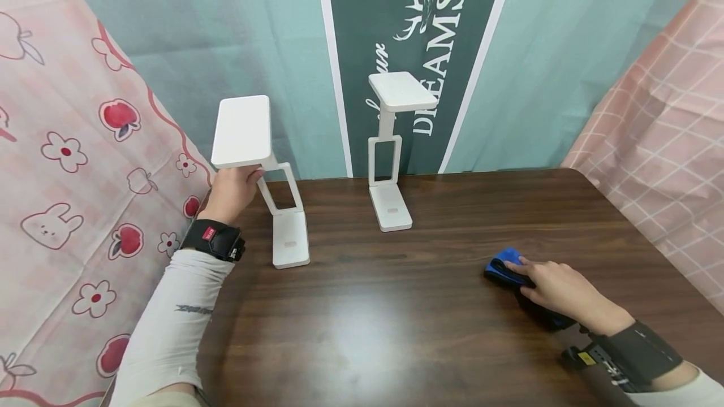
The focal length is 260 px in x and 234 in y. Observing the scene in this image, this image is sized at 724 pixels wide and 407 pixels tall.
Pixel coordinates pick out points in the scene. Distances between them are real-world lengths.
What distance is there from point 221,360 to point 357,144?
20.84 inches

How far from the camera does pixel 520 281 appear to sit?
0.445m

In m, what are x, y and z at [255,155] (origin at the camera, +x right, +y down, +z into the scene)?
(-0.127, -0.067, 0.329)

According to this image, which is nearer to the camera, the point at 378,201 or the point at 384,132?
the point at 384,132

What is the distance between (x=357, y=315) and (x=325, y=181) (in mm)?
399

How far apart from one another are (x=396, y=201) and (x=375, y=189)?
65 millimetres

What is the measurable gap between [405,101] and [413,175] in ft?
1.247

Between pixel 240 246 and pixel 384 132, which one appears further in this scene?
pixel 384 132

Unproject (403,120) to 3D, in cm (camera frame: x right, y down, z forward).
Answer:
(9.9, -19.2, 54.3)

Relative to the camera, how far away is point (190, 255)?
0.361m

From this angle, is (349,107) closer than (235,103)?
No

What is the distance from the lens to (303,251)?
53.4cm

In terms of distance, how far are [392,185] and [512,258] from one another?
307 millimetres

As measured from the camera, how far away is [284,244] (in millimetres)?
542

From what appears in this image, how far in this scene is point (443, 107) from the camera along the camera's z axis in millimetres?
561

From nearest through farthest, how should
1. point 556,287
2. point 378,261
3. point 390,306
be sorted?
point 556,287 < point 390,306 < point 378,261

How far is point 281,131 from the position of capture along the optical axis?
1.868 ft

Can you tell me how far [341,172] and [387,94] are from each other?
1.145 ft

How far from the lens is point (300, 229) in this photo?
1.873 feet

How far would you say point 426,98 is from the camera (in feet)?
1.193

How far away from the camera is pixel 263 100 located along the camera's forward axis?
1.295 ft

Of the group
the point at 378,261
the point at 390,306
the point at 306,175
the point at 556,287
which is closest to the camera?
the point at 556,287

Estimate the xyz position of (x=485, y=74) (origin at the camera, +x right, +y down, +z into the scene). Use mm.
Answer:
(246, -274, 497)
